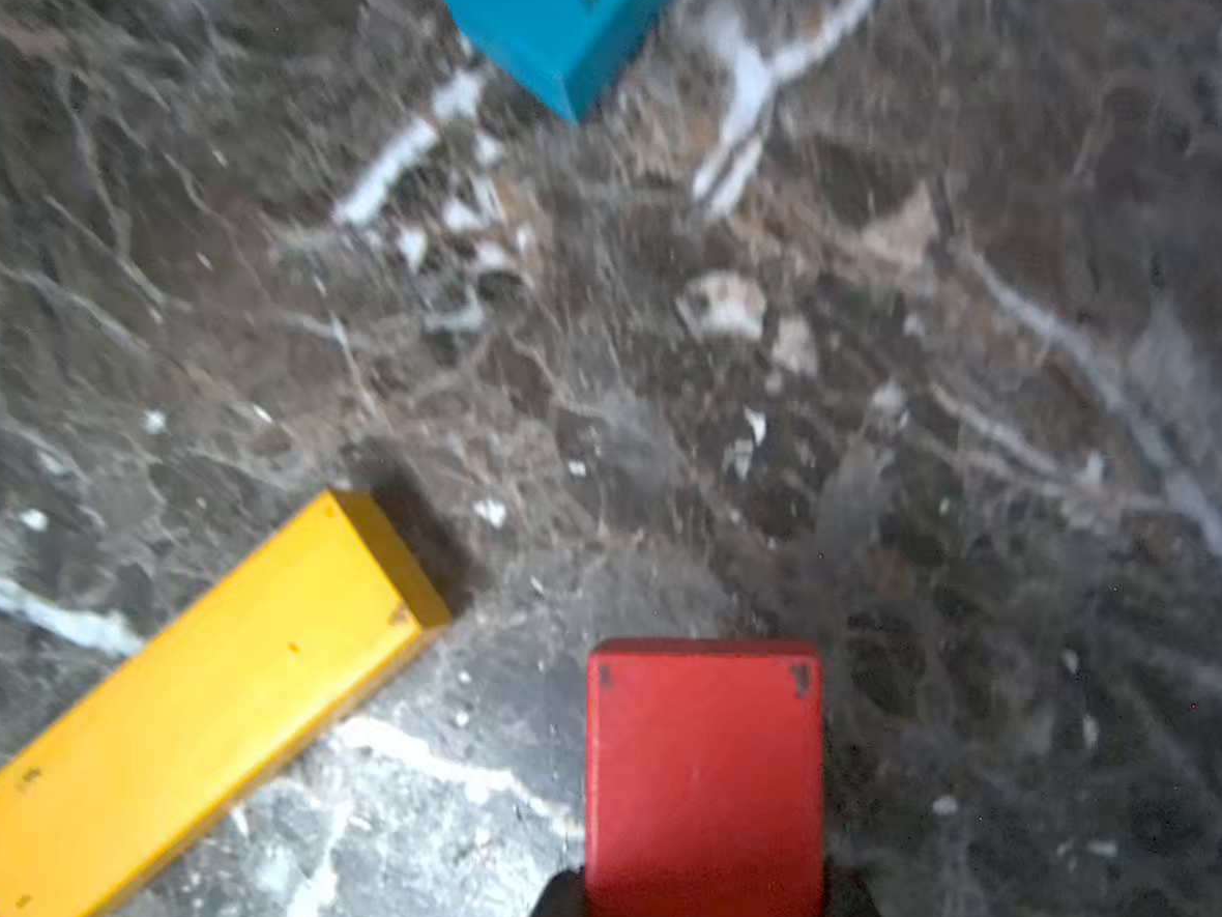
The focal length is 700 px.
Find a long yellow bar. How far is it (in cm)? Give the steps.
Pixel: (197, 720)
Endpoints: (152, 639), (267, 777)
Span in pixels = √((267 − 152)² + (777 − 639)²) = 180 px
True span ≈ 3.1 cm
Depth = focal length × true span / span in pixels = 700 × 3.1 / 180 = 12.1 cm
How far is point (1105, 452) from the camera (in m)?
0.130
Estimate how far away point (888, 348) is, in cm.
13.3
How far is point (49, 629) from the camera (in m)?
0.140
